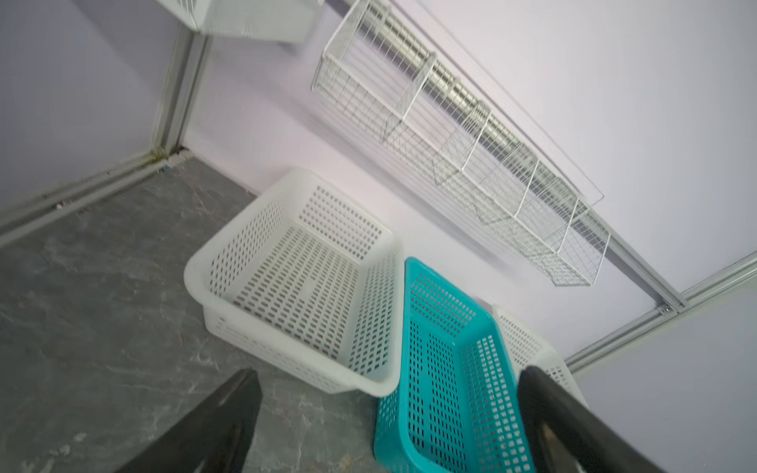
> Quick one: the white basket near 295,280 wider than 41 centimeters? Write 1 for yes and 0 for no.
0
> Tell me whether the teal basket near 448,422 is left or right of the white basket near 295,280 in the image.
Right
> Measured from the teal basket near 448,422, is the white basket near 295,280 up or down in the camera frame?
Up
